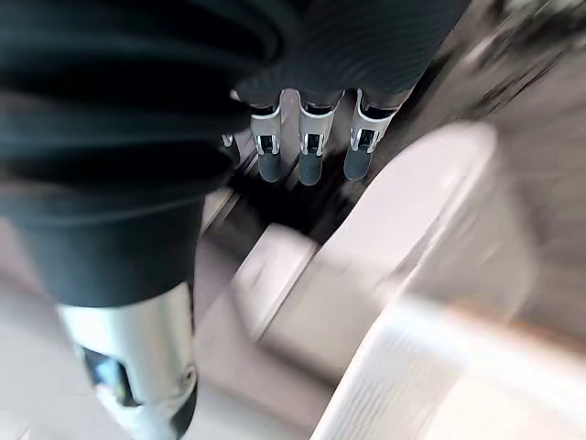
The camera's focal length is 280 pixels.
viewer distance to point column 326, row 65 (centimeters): 6.3
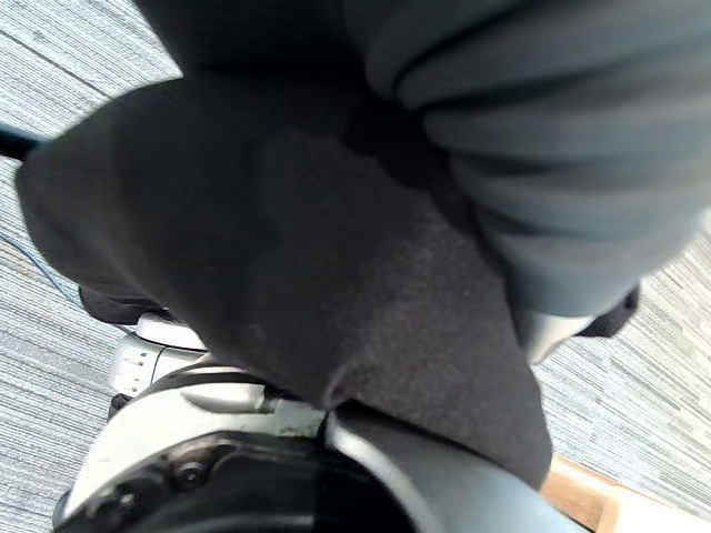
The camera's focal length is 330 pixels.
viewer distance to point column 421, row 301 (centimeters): 7.4
